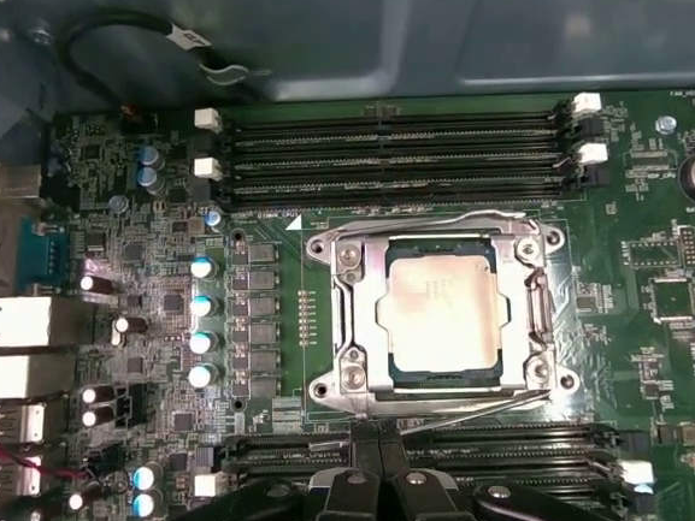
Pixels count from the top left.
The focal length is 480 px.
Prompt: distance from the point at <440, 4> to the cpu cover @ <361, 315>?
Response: Just about 4.3 inches.

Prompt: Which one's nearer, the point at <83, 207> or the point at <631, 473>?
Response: The point at <631, 473> is closest.

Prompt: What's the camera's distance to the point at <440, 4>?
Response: The point at <440, 4> sits about 5.8 inches away.

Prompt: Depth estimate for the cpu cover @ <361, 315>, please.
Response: Roughly 7.1 inches from the viewpoint.

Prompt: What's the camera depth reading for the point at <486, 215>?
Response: It's 7.5 inches away.

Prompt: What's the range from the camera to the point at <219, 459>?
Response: 6.5 inches from the camera.

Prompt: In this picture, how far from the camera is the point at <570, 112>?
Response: The camera is 7.3 inches from the point at <570, 112>.

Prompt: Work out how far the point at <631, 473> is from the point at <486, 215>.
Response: Somewhere around 4.1 inches.

